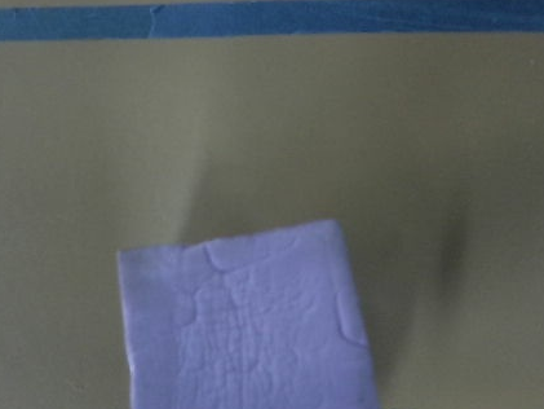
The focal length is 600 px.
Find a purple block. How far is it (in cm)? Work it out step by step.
Position in the image: (256, 408)
Opposite edges: (132, 383), (369, 354)
Span in the image = sqrt((369 - 132)**2 + (383 - 354)**2) = 239 px
Physical span ~ 5.8 cm
Depth = focal length * physical span / span in the image = 600 * 5.8 / 239 = 14.6 cm
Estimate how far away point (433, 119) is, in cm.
18.3
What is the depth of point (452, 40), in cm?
17.7
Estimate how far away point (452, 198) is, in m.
0.19
